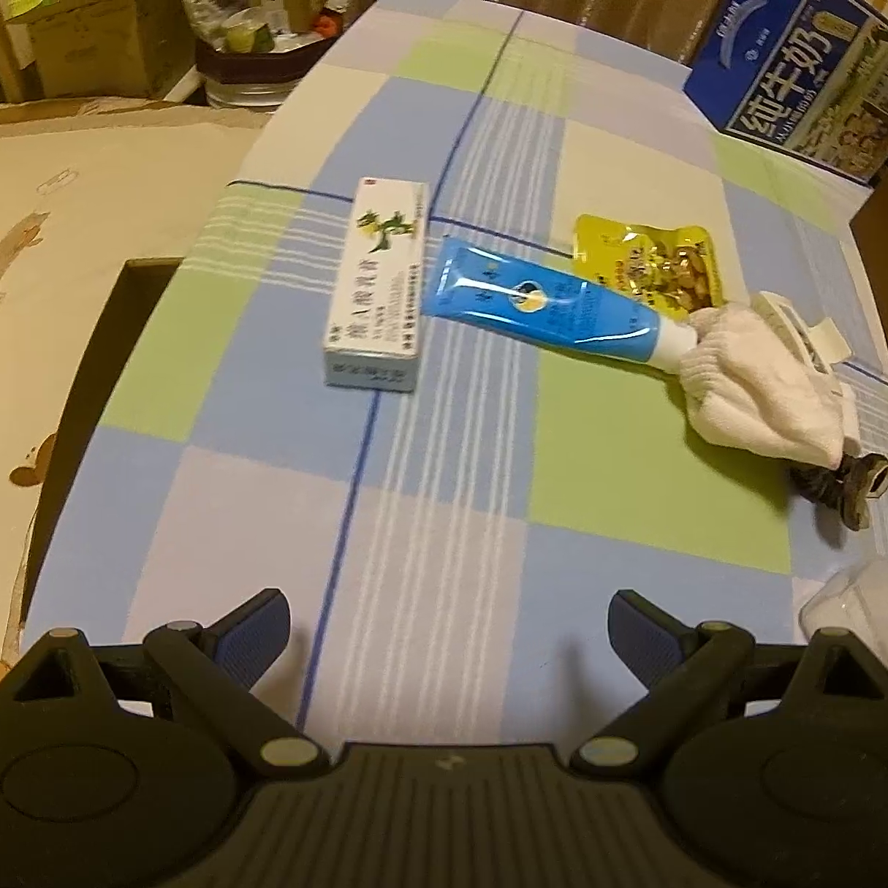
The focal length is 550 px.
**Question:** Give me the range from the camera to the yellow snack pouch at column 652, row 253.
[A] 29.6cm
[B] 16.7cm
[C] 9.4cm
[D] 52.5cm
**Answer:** A

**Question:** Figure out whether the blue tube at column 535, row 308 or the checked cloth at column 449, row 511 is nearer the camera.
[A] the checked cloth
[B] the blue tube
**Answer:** A

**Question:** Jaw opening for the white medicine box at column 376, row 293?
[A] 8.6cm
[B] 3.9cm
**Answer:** B

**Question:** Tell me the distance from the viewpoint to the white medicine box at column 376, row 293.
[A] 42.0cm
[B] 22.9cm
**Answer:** B

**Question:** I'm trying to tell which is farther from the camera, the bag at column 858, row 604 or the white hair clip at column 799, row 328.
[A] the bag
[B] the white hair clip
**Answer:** B

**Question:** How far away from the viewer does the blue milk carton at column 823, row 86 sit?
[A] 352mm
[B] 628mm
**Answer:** A

